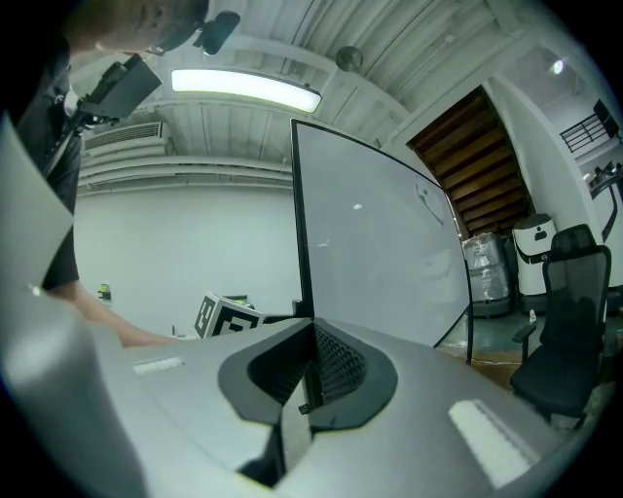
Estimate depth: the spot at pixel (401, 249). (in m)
0.451
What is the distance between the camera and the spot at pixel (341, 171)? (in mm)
427
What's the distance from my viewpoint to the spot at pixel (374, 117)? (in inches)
51.2
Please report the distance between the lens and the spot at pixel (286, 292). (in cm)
177.6
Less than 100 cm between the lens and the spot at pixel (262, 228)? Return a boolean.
False
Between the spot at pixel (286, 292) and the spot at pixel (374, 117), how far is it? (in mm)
2368
